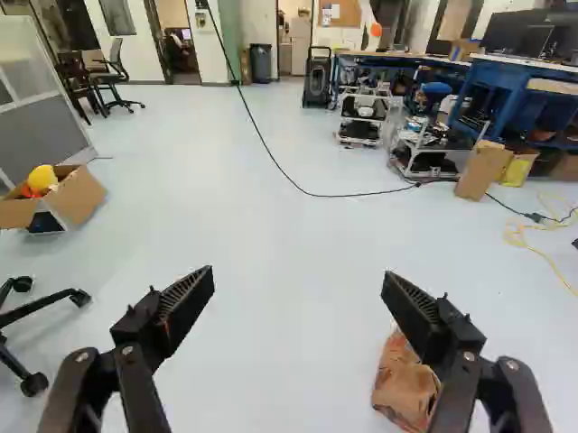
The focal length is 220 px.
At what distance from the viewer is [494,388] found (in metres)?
0.099

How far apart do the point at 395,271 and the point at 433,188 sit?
1198 mm

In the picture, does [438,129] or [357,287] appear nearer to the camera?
[357,287]

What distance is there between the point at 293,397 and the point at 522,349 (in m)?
1.050

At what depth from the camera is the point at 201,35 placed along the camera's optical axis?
498.6cm

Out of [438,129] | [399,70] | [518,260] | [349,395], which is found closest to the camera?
[349,395]

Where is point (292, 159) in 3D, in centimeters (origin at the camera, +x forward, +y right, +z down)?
(243.4, -5.1, -75.5)

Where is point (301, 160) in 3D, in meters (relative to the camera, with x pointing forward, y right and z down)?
(2.422, 0.051, -0.741)

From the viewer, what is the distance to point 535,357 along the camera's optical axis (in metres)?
0.911

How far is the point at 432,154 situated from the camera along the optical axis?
7.212 ft

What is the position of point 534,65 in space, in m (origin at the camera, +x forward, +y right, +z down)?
(1.222, 1.441, -0.976)

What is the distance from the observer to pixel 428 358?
0.118m

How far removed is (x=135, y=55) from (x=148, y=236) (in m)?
6.604

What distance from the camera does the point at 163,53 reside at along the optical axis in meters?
5.381

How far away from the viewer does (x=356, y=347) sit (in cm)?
94.9

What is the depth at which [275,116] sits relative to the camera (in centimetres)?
375.5

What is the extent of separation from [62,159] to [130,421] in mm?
2843

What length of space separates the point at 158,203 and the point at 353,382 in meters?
1.777

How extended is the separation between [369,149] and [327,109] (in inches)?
81.28

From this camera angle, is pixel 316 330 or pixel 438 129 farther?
pixel 438 129

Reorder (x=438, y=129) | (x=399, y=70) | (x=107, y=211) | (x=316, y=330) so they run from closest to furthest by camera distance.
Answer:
(x=316, y=330) → (x=107, y=211) → (x=438, y=129) → (x=399, y=70)

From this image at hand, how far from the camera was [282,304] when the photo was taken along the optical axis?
1.100 metres

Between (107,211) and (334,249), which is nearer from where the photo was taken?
(334,249)
